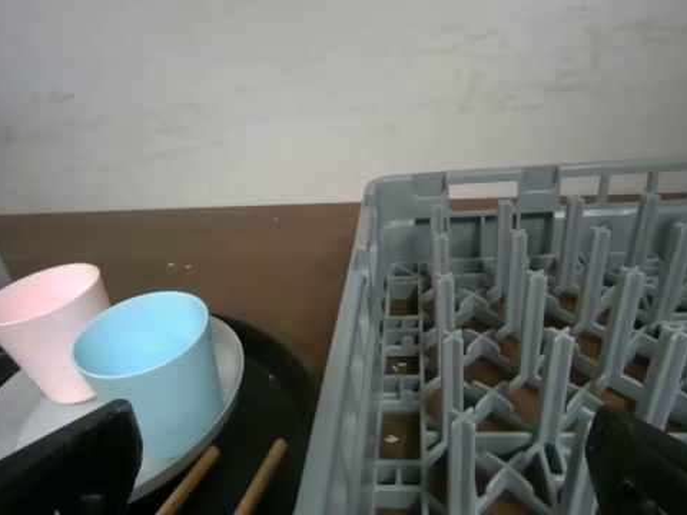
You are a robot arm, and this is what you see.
Prompt: What's the depth of the spot at pixel 613,60 in this frame? Use a full sentence.
Response: The spot at pixel 613,60 lies at roughly 19.7 in from the camera.

Prompt: Find the distance between the spot at pixel 431,292 and the camera. Use a full sentence.
Response: The camera sees the spot at pixel 431,292 at a depth of 15.9 in.

Prompt: From where this photo was taken, how far away is the spot at pixel 173,405? Use a full sentence.
Response: The estimated depth of the spot at pixel 173,405 from the camera is 10.8 in.

Prompt: How do the spot at pixel 268,269 and the spot at pixel 205,96 compare, which is closer to the camera? Use a full sentence.
Response: Of the spot at pixel 268,269 and the spot at pixel 205,96, the camera is closer to the spot at pixel 268,269.

Prompt: I need to know if the spot at pixel 236,23 is closer than 10 in to the camera. Write 1 for yes and 0 for no.
Response: 0

Prompt: What is the distance between the camera and the spot at pixel 551,103? Use a full sentence.
Response: The camera sees the spot at pixel 551,103 at a depth of 21.0 in.

